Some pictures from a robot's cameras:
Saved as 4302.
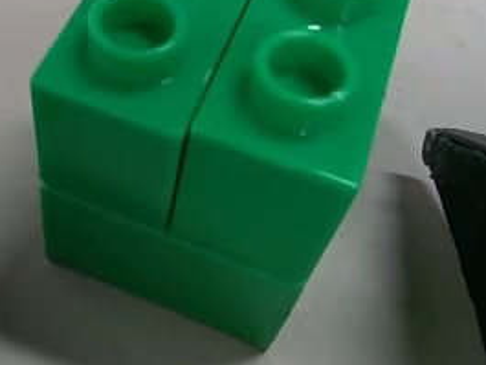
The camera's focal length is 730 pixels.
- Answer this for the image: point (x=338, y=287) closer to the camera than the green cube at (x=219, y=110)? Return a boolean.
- False
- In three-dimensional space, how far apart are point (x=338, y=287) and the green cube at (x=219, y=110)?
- 4.0 cm.
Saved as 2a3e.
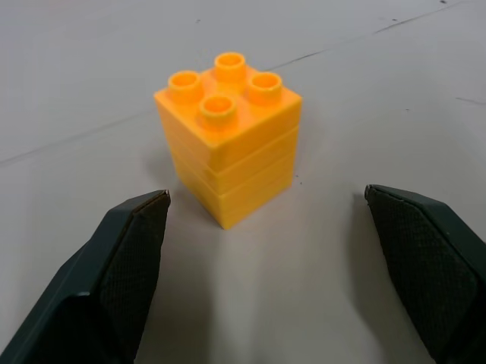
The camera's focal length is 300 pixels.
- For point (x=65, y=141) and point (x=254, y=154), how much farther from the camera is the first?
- 5.2 cm.
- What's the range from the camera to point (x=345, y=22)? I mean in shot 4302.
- 7.7 cm.
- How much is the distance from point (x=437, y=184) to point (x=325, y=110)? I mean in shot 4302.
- 4.3 cm.
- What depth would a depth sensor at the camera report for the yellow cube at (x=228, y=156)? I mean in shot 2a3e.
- 8.2 cm.
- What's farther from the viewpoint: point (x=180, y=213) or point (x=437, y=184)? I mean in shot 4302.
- Point (x=437, y=184).
